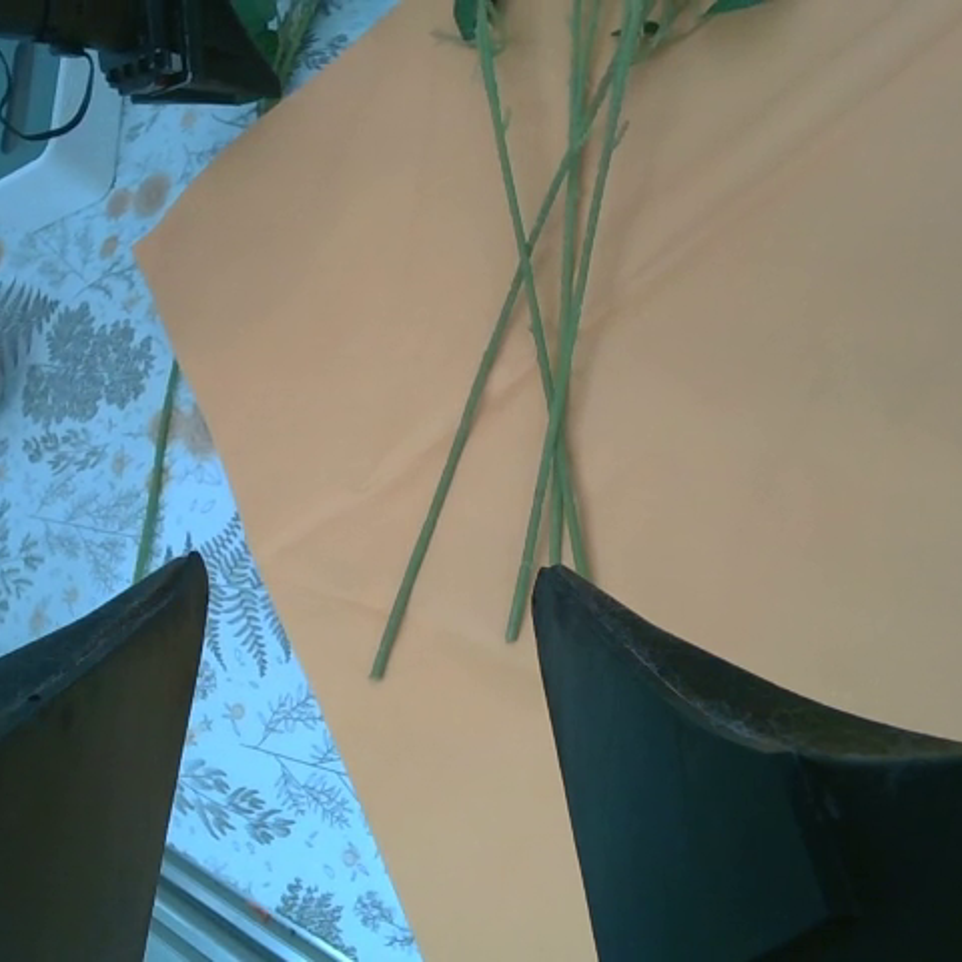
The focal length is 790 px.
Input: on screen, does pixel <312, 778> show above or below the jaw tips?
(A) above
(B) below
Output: (B) below
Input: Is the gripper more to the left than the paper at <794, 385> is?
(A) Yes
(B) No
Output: (A) Yes
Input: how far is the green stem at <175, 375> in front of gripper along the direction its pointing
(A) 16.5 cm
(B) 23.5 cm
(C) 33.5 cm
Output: (C) 33.5 cm
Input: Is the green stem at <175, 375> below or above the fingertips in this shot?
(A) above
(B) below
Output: (A) above
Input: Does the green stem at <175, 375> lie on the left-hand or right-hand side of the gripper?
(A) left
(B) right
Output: (A) left
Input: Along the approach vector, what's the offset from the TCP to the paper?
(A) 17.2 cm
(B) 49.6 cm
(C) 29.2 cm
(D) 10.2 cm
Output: (A) 17.2 cm
